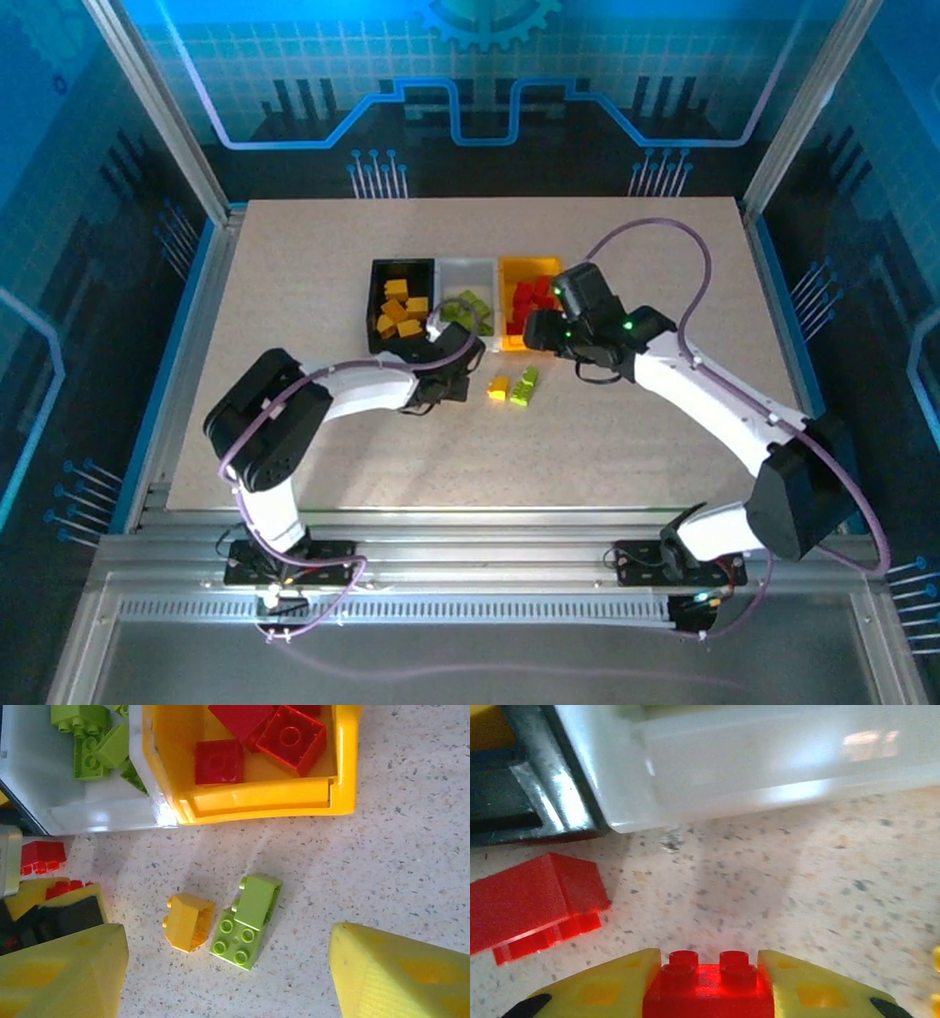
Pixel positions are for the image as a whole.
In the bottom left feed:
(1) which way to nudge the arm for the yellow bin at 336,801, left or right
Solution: Right
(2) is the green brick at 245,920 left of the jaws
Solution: Nope
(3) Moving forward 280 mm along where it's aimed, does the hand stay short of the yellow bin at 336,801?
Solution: Nope
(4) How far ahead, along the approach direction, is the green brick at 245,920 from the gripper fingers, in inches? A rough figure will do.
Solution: Approximately 4 in
